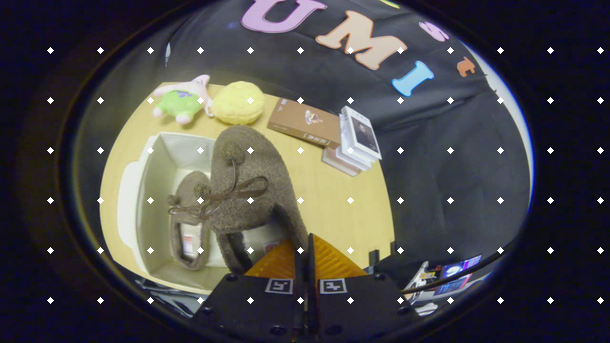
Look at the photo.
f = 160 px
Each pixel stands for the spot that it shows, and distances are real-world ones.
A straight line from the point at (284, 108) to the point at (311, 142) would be 18.1 cm long.
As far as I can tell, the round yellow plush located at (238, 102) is 35.7 cm from the camera.
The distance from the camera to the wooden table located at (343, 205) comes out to 52.4 cm.
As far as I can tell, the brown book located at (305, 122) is 51.5 cm from the camera.
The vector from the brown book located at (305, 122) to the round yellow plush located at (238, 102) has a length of 24.3 cm.
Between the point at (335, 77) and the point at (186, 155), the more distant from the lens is the point at (335, 77).
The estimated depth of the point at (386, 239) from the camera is 57.3 cm.
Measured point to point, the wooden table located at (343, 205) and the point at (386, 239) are 30.6 cm apart.
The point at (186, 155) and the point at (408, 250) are 138.8 cm apart.
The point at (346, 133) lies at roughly 58.0 cm from the camera.
